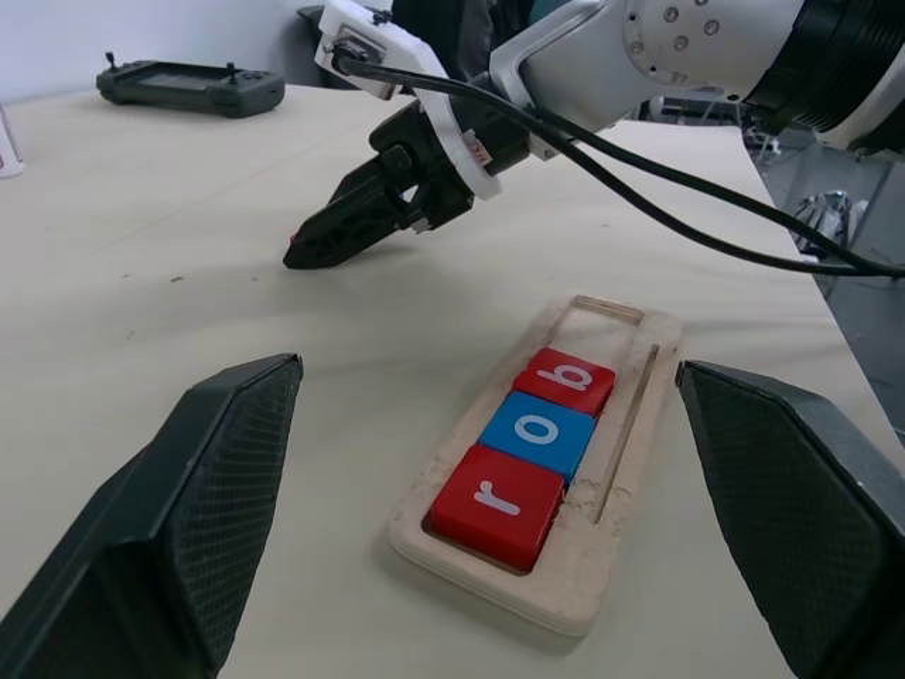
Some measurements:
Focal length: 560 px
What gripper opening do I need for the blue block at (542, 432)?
32 millimetres.
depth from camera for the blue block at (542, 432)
191 millimetres.
